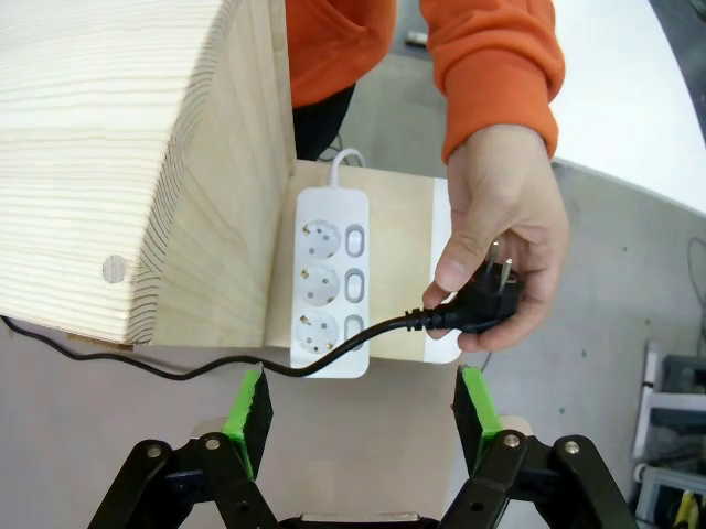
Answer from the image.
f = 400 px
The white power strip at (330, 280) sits 35.3 cm from the camera.
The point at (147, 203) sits 9.9 cm from the camera.
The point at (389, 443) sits 41.6 cm from the camera.
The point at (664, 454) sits 135.1 cm from the camera.
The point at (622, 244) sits 152.3 cm from the camera.
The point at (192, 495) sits 9.3 cm from the camera.
